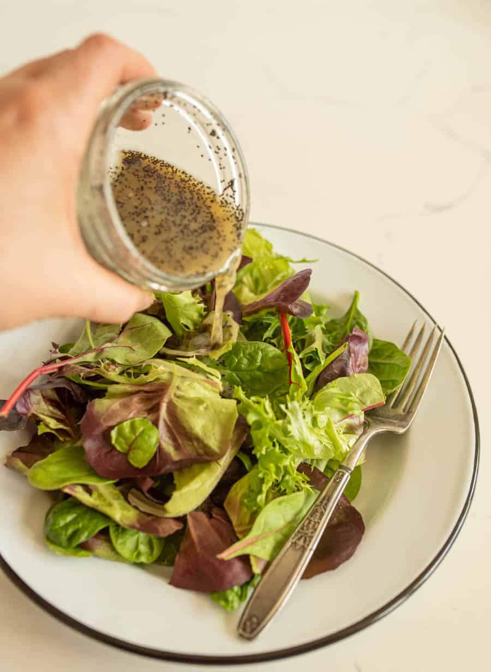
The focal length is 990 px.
Measured from the camera, the ornate fork handle at (294, 553) is 38 cm away.
From where the picture was taken, the fork at (337, 483) is about 41 cm away.
By my estimate, point (252, 312) is 48 cm from the camera.
The distance from the camera to point (236, 196) comes out to 42 cm.
Point (379, 571) is at a depth of 39 cm.
The range from the camera to point (448, 511) is 40 cm.
